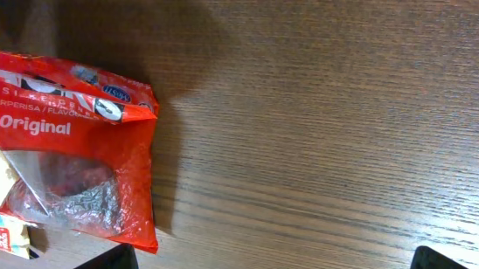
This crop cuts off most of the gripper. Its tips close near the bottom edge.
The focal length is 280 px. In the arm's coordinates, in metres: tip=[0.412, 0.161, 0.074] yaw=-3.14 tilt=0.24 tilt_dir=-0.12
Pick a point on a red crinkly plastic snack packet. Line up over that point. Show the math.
Red crinkly plastic snack packet: at (76, 113)
Going straight down, the gripper lands at: (305, 164)
Error right in the image: about -0.124 m
Error up in the image: about 0.030 m
Image right, in the arm's axes = (cos(yaw), sin(yaw)) = (cos(-3.14), sin(-3.14)) = (-1.000, -0.002)
Image up, in the arm's axes = (-sin(yaw), cos(yaw)) = (0.002, -1.000)
Move = error right * image right + error up * image up = -0.124 * (-1.000, -0.002) + 0.030 * (0.002, -1.000) = (0.124, -0.030) m
Goal = tip + move = (0.412, 0.161) + (0.124, -0.030) = (0.536, 0.131) m
Distance to move = sqrt(0.124^2 + (-0.030)^2) = 0.128 m
Lined up to begin with (within 0.02 m)? 0.128 >= 0.02, so no
